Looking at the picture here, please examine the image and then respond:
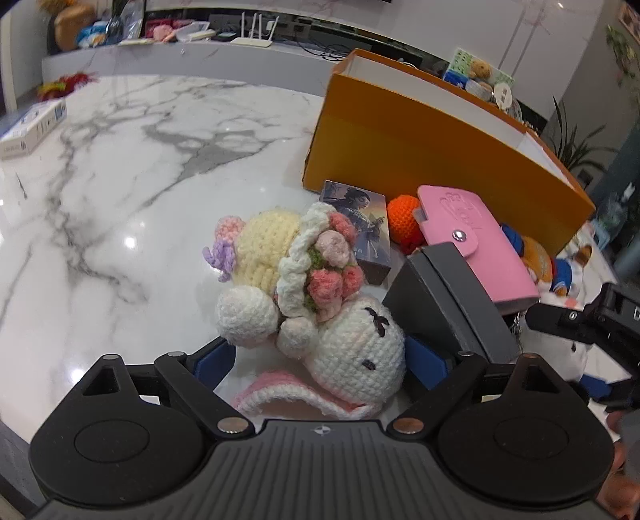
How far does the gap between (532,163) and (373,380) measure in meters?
0.23

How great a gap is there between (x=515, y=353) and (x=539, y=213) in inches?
7.60

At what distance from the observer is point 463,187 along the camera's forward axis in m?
0.23

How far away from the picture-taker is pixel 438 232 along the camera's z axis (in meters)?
0.18

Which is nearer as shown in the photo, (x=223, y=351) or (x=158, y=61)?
(x=223, y=351)

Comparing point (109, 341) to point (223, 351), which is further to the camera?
point (109, 341)

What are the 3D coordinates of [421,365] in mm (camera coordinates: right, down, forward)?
(43, 43, 120)

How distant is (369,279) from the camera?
0.699ft

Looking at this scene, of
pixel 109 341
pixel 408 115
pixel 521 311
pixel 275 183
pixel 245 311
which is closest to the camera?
pixel 245 311

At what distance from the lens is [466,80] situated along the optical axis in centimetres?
124.6

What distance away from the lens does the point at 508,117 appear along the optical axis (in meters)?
0.34

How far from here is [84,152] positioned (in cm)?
24.4

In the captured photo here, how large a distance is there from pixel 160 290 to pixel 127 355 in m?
0.05

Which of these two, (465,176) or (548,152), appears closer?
(465,176)

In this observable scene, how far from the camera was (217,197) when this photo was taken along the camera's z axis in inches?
9.52

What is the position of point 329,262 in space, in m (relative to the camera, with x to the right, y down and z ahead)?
(0.003, -0.002, 0.127)

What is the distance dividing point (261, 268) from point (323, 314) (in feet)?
0.11

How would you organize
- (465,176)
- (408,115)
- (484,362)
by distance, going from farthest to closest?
1. (465,176)
2. (408,115)
3. (484,362)

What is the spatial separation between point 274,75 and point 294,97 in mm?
1014

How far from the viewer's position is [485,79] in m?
1.18

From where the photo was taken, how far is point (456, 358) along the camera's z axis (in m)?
0.10

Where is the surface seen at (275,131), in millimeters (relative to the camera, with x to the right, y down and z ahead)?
(-58, -169, 342)

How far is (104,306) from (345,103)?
22.6cm
